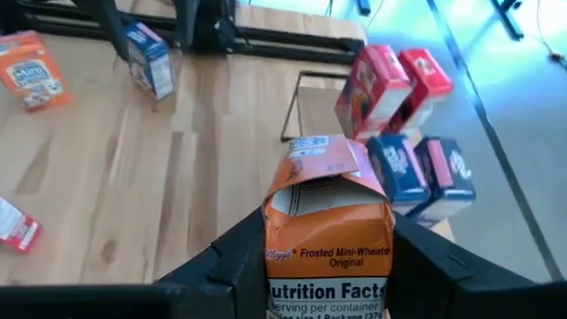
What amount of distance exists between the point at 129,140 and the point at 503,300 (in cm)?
61.9

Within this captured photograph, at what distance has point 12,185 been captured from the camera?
505mm

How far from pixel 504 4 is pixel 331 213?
3675mm

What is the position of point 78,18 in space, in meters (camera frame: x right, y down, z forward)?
(-0.431, -0.297, 0.689)

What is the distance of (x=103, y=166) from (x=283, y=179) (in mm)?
543

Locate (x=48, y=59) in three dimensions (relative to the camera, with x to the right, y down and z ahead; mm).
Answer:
(-372, -159, 521)

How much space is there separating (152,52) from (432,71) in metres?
0.433

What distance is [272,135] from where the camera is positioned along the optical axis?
2.109 feet

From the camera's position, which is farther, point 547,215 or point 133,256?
point 547,215

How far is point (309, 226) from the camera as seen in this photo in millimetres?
81

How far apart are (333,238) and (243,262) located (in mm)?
25

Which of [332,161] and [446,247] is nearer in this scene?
[446,247]

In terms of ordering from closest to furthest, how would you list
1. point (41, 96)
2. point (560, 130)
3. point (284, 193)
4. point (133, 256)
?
point (284, 193) → point (133, 256) → point (41, 96) → point (560, 130)

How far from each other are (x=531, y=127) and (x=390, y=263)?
8.547 ft

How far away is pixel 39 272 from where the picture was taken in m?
0.452

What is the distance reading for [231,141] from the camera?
2.026 feet

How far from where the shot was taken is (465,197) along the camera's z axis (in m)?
0.313

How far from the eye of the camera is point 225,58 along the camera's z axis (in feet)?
2.389

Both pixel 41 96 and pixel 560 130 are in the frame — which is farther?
pixel 560 130

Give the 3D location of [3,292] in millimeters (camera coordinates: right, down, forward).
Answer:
(-31, 15, 36)

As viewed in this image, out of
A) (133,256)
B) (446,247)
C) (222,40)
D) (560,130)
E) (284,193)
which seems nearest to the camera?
(446,247)

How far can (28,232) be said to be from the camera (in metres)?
0.450

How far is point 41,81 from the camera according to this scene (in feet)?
1.776
